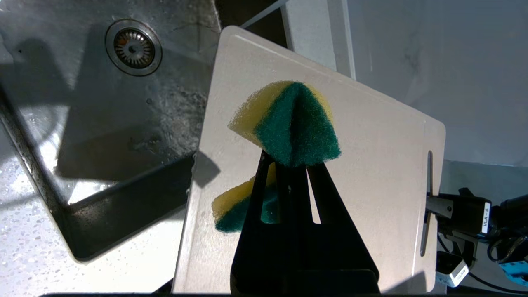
1. Is the breadth of the drain located at (133,42) smaller than 7.7 centimeters? Reply YES or NO.
NO
2. Distance of the drain located at (133,42) from the lens?
56.5 centimeters
